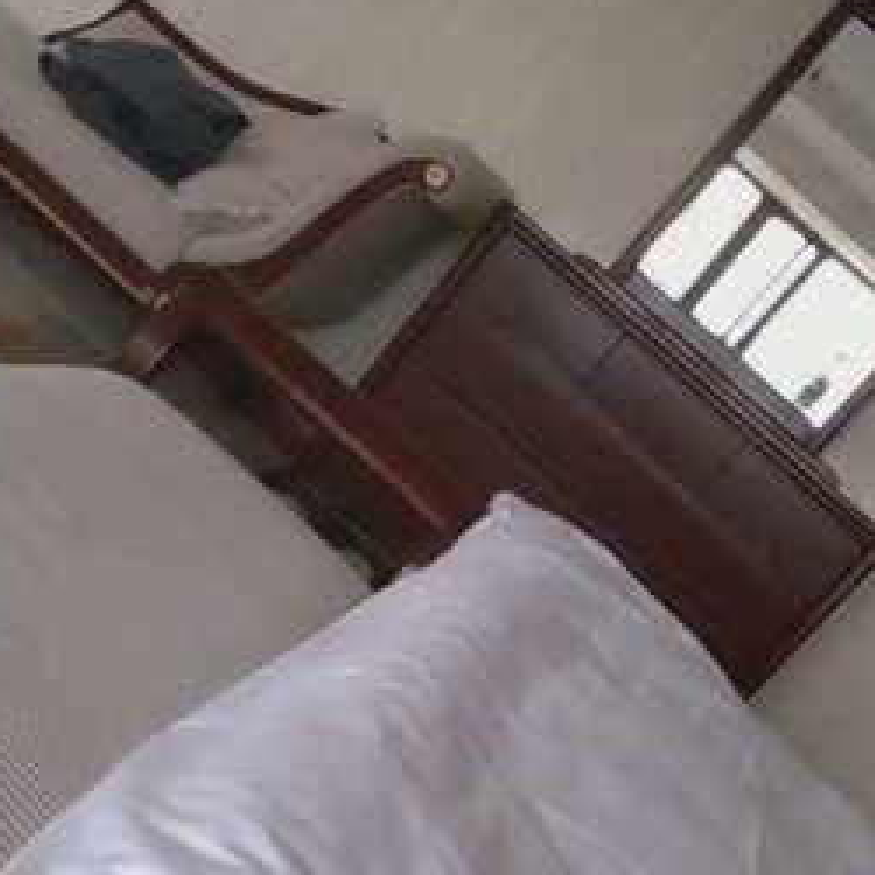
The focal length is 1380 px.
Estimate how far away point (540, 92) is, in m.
3.456
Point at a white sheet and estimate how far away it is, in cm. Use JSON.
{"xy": [495, 820], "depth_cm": 80.2}
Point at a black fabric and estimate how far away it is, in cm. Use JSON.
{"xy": [127, 89], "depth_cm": 304.8}
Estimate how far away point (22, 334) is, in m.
2.848
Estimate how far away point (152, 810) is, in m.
0.613
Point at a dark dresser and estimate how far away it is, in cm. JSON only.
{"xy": [533, 383], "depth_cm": 310.1}
